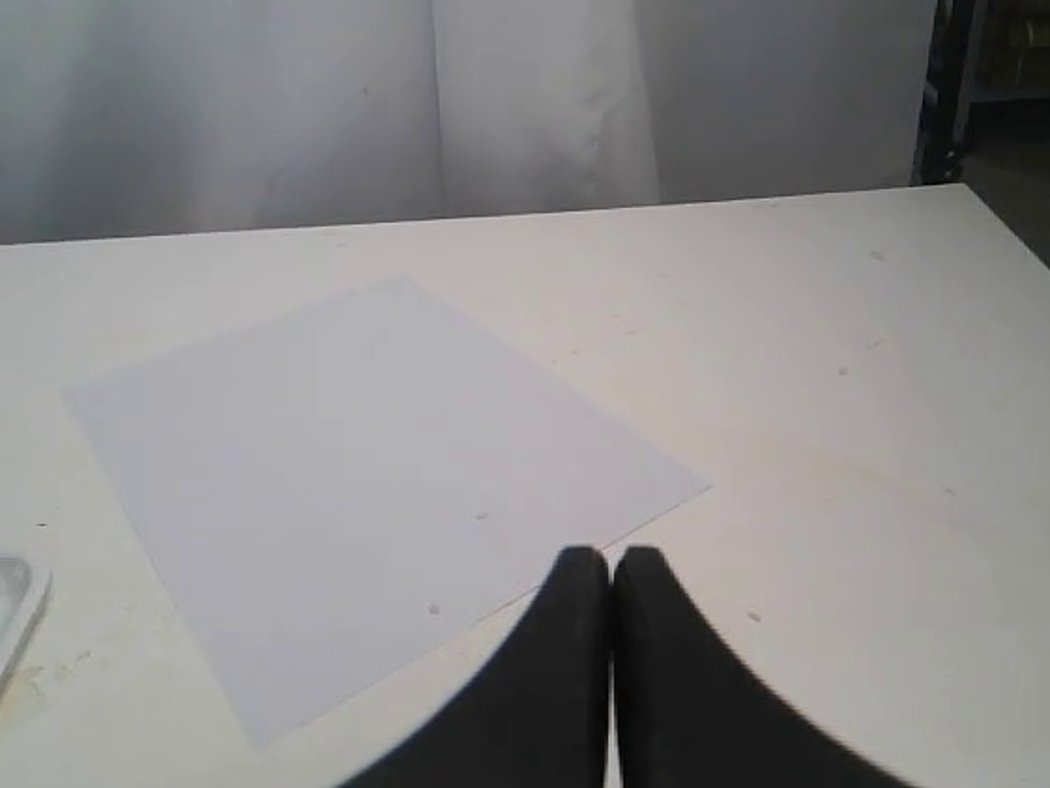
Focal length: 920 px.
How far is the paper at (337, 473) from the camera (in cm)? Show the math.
True size ≈ 20.5 cm
Endpoints: (160, 572), (533, 365)
Apparent size = √((533 - 160)² + (572 - 365)²) = 427 px
Distance from the camera = focal length · true size / apparent size = 920 · 20.5 / 427 = 44.2 cm
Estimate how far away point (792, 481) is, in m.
0.409
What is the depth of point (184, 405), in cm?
47.6
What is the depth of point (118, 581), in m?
0.372
